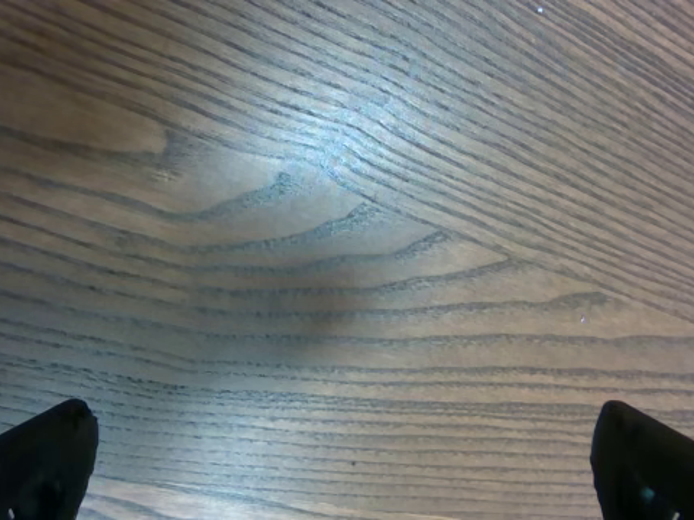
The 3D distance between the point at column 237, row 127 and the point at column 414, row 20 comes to 6.7 cm.
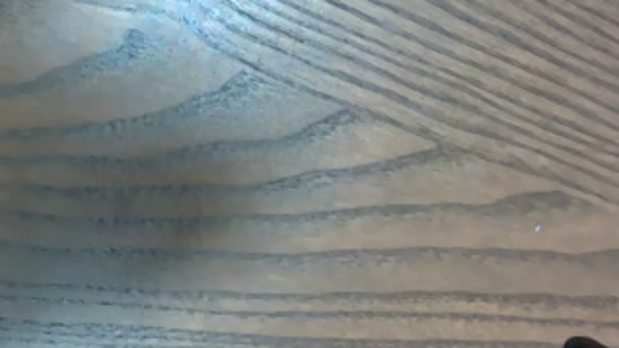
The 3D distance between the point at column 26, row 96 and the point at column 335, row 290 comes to 10.5 cm.
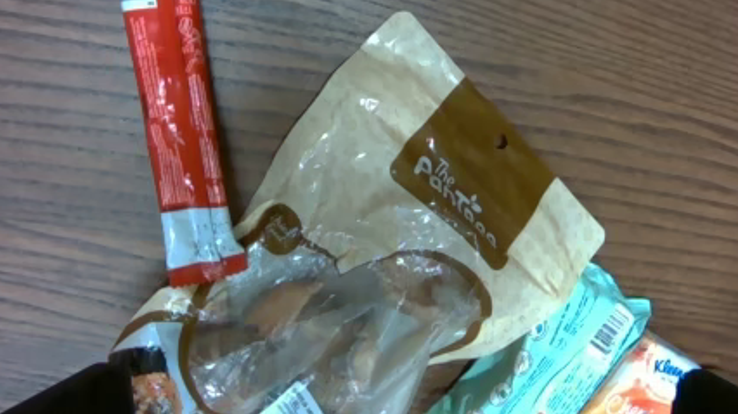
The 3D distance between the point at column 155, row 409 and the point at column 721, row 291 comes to 31.2 cm.
